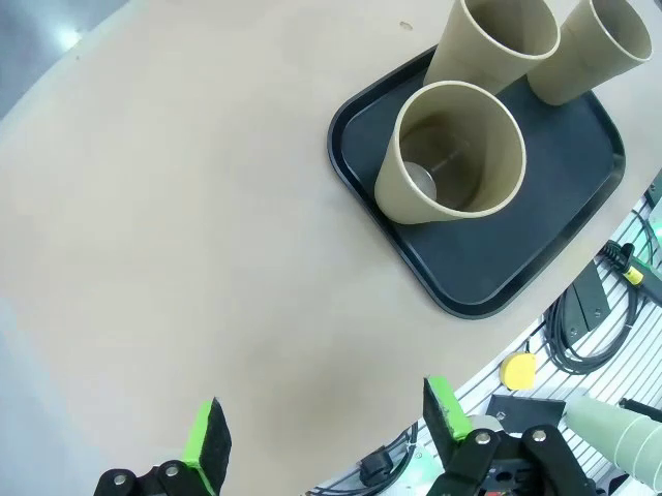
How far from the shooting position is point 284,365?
0.34 m

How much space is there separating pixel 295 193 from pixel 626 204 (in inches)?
16.88

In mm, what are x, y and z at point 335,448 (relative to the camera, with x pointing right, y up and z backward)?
(12, -198, -350)

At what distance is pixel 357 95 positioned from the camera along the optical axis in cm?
33.3

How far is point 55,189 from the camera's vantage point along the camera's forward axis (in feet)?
1.05

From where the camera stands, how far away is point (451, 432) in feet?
0.33

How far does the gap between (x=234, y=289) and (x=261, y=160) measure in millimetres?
122

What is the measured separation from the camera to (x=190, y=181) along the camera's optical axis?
33.3cm

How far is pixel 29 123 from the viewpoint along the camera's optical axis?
31.5 cm

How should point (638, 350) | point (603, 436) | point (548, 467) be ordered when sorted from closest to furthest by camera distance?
1. point (548, 467)
2. point (603, 436)
3. point (638, 350)

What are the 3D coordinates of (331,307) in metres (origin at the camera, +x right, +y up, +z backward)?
(0.007, -0.048, -0.346)

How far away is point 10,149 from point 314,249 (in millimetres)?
375

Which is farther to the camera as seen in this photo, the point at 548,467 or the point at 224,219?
the point at 224,219

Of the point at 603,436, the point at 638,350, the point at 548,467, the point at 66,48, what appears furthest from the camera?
the point at 638,350

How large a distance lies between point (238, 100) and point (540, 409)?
1.947 ft

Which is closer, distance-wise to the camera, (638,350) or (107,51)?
(107,51)

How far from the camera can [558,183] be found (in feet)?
1.19

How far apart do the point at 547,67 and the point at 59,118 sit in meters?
0.53

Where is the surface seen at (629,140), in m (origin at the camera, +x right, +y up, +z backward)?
(0.424, 0.161, -0.380)

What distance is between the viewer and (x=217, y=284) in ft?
1.11

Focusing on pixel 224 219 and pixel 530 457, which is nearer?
pixel 530 457

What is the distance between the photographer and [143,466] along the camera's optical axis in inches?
13.17

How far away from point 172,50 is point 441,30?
0.29m
